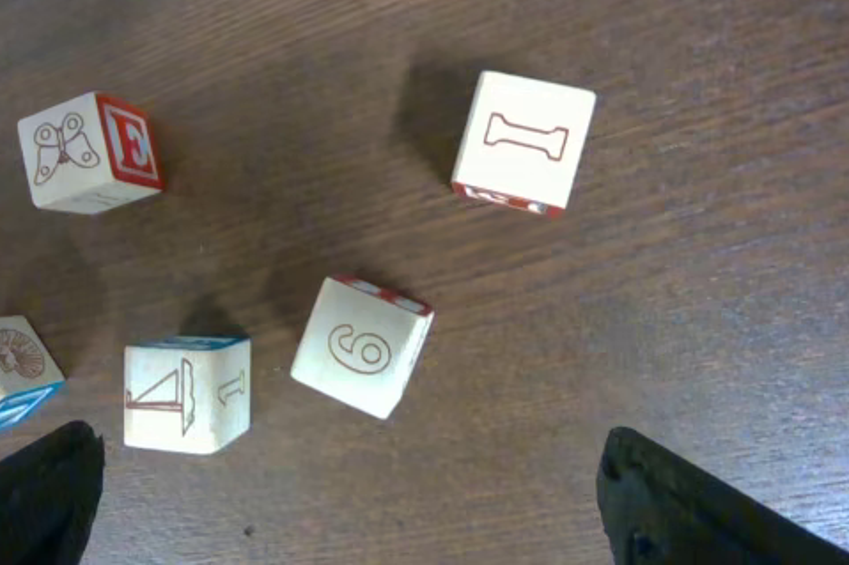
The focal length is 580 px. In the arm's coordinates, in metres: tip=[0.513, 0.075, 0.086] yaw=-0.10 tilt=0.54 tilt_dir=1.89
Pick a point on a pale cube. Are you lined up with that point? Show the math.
Pale cube: at (91, 158)
Spot straight below the gripper: (402, 386)
Error right in the picture ≈ -0.098 m
Error up in the picture ≈ 0.067 m
Picture right, in the arm's axes = (cos(yaw), sin(yaw)) = (cos(-0.10), sin(-0.10)) = (0.995, -0.100)
Picture up, in the arm's axes = (-sin(yaw), cos(yaw)) = (0.100, 0.995)
Move = error right * picture right + error up * picture up = -0.098 * (0.995, -0.100) + 0.067 * (0.100, 0.995) = (-0.091, 0.076) m
Target = tip + move = (0.513, 0.075) + (-0.091, 0.076) = (0.422, 0.151) m
Distance to move = sqrt((-0.091)^2 + 0.076^2) = 0.119 m
Lined up (within 0.02 m)? 0.119 >= 0.02, so no
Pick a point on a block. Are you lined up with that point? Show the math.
Block: at (371, 325)
Spot straight below the gripper: (402, 386)
Error right in the picture ≈ -0.009 m
Error up in the picture ≈ 0.017 m
Picture right, in the arm's axes = (cos(yaw), sin(yaw)) = (cos(-0.10), sin(-0.10)) = (0.995, -0.100)
Picture up, in the arm's axes = (-sin(yaw), cos(yaw)) = (0.100, 0.995)
Move = error right * picture right + error up * picture up = -0.009 * (0.995, -0.100) + 0.017 * (0.100, 0.995) = (-0.007, 0.018) m
Target = tip + move = (0.513, 0.075) + (-0.007, 0.018) = (0.506, 0.093) m
Distance to move = sqrt((-0.007)^2 + 0.018^2) = 0.019 m
Lined up (within 0.02 m)? 0.019 < 0.02, so yes
